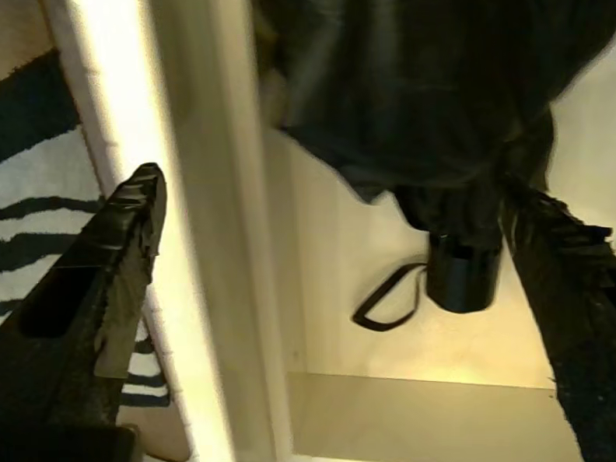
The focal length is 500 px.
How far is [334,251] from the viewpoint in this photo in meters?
0.301

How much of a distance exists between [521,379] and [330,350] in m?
0.129

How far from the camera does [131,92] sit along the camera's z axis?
14.1cm

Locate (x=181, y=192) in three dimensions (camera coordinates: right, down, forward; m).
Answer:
(-0.041, -0.013, 0.160)

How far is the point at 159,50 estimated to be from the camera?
0.139 meters

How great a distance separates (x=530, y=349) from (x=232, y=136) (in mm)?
241

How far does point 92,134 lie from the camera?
0.600m

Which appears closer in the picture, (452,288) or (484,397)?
(452,288)

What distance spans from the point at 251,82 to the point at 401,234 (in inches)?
5.15

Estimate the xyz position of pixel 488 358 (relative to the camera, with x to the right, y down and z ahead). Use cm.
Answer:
(11.8, 8.3, 33.5)

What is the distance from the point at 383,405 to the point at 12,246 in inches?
23.79

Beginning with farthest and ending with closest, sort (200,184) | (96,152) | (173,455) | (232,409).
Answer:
(173,455) → (96,152) → (232,409) → (200,184)

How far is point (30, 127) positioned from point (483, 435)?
592mm

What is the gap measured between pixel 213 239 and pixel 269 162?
56mm

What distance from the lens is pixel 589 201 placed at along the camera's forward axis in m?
0.262

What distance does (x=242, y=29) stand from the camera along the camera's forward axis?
0.622ft

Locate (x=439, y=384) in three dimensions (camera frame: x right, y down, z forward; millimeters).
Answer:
(90, 106, 351)

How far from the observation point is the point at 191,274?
0.177 m

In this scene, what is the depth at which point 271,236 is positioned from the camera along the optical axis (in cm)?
24.3

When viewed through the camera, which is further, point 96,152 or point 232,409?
point 96,152

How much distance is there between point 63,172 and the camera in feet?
2.071

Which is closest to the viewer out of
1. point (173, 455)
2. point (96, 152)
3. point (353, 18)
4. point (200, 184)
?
point (353, 18)

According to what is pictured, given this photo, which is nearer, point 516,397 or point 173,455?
point 516,397
